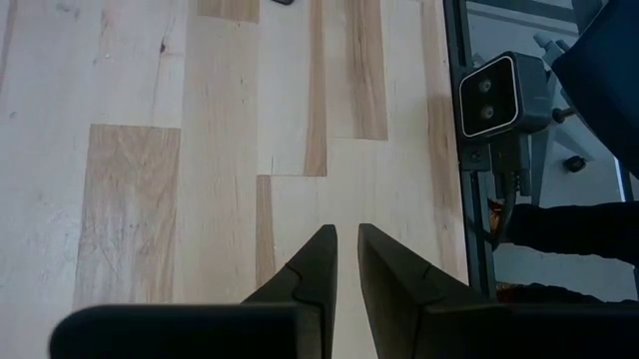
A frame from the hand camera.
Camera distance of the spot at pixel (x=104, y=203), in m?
Around 0.171 m
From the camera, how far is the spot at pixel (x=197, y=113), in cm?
Around 19.1 cm
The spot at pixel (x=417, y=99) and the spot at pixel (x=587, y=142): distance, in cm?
Around 146.6 cm
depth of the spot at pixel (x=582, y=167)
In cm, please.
Around 128.4 cm
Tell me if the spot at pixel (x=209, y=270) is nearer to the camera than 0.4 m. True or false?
True
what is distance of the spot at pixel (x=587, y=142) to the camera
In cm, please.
Around 129.3 cm
